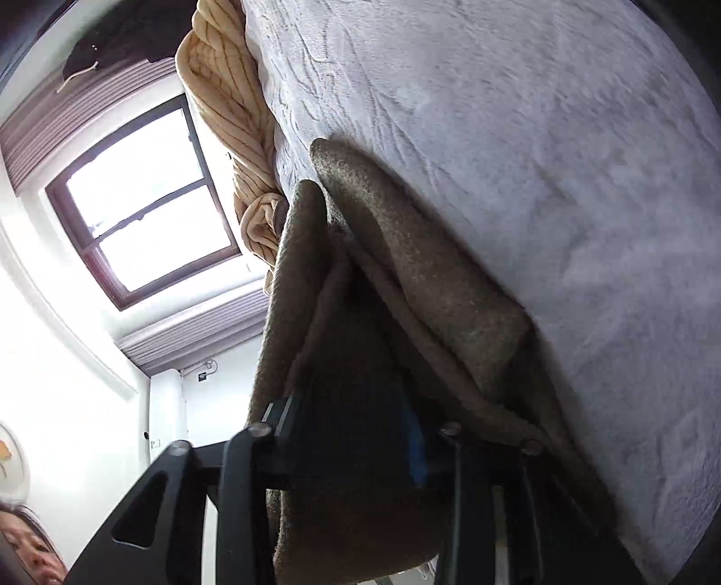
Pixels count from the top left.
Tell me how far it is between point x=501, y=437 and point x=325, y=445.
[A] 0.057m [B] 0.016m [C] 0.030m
[A]
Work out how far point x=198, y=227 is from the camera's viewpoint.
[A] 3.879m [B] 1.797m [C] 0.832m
[B]
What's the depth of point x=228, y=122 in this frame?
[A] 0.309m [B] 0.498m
[A]
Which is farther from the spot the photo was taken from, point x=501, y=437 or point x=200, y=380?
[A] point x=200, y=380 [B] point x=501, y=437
[A]
